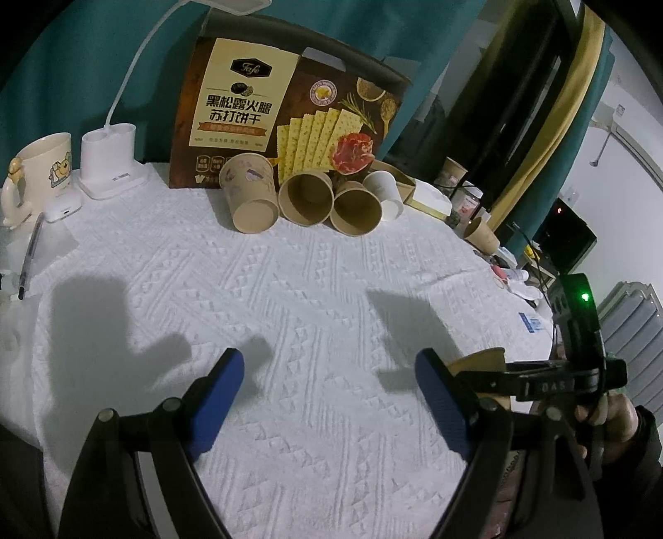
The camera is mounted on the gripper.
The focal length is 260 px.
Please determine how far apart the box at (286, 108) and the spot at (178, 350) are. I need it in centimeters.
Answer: 32 centimeters
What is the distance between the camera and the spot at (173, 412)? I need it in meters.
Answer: 0.06 meters
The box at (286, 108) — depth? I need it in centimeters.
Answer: 28 centimeters
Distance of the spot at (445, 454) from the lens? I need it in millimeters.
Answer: 181 millimeters
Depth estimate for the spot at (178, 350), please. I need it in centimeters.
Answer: 17 centimeters
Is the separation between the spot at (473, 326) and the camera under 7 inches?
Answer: no
